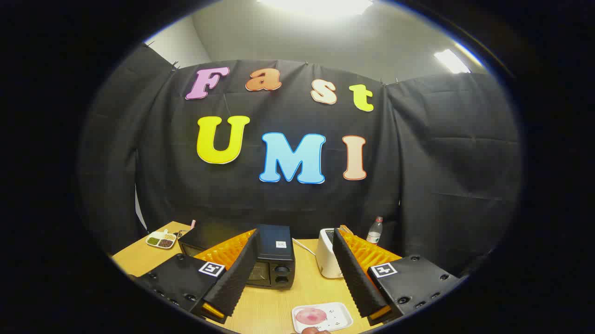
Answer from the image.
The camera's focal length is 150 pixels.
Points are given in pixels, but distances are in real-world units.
Going straight from pixel 298,217 to pixel 203,259 covers 29.2 inches.
Looking at pixel 241,153 and pixel 203,259, the camera sits closer to pixel 203,259.
Measured point to point, pixel 221,185 and pixel 241,153 are 8.7 inches apart.
distance from pixel 389,226 to pixel 232,261 is roughly 39.3 inches
The distance from the camera to pixel 232,261 comes out to 2.9 inches.
In this photo, of pixel 351,100 and pixel 221,185, the one closer to the camera is pixel 221,185.
Pixel 389,226 appears at a camera distance of 30.6 inches.
From the lens, pixel 298,217 is about 30.4 inches away.
